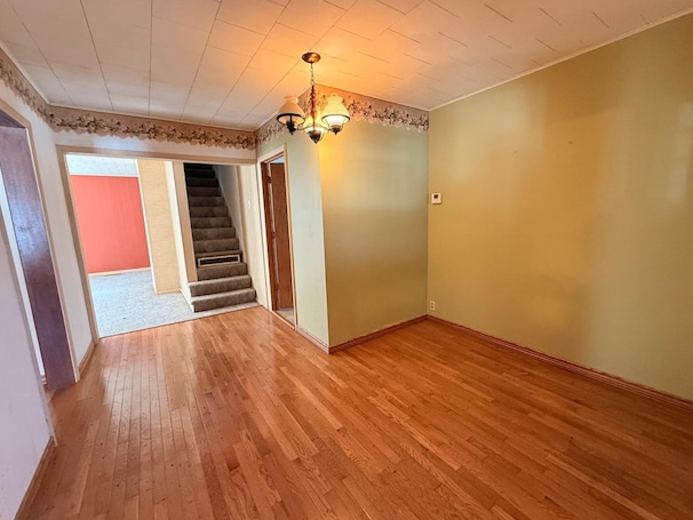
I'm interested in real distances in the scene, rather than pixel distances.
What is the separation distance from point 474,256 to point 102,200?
849 centimetres

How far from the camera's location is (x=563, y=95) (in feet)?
7.44

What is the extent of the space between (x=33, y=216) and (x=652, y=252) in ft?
14.9

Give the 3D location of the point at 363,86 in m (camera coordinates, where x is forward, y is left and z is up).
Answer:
(2.59, -0.15, 1.55)

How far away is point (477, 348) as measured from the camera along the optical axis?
9.58 ft

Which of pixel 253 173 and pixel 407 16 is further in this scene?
pixel 253 173

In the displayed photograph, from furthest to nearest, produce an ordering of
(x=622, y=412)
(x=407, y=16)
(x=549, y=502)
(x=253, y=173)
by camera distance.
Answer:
(x=253, y=173) > (x=622, y=412) > (x=407, y=16) > (x=549, y=502)

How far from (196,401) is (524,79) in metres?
3.74

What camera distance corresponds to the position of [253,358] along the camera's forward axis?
9.52 feet

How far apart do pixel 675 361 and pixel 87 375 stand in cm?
467

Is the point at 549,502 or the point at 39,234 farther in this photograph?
the point at 39,234

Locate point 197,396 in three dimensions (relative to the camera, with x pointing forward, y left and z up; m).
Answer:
(2.32, 1.18, -1.08)

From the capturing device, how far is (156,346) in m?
3.25

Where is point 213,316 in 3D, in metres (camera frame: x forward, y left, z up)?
(4.17, 1.90, -0.80)

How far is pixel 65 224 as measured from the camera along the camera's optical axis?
2.92 metres

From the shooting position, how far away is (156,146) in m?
3.35

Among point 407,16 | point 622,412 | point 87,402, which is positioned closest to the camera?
point 407,16

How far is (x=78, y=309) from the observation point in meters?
2.92

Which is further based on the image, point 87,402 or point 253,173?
point 253,173

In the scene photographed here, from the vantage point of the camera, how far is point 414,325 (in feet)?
11.6

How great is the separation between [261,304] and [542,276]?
3691mm

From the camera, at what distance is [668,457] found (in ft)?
5.18

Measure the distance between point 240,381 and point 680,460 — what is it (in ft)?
9.43
